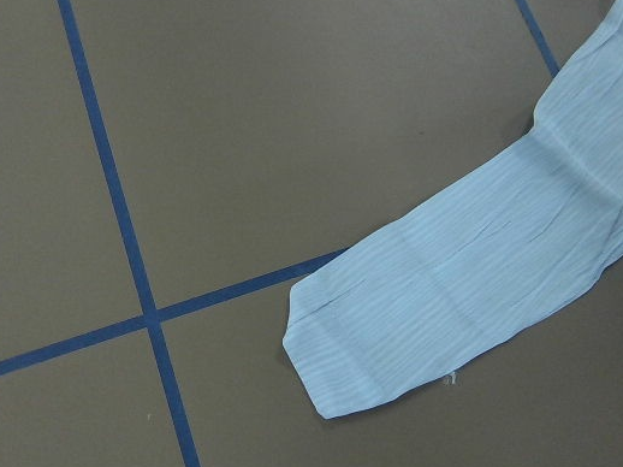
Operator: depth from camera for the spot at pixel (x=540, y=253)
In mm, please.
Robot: 463 mm
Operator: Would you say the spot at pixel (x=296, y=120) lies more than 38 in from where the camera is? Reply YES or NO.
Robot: NO
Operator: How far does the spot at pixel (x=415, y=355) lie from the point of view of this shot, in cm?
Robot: 43.1 cm
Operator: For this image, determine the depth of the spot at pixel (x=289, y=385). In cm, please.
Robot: 42.0 cm
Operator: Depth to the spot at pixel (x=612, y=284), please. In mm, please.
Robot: 463 mm
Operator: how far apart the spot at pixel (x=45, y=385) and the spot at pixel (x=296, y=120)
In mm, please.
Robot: 281 mm
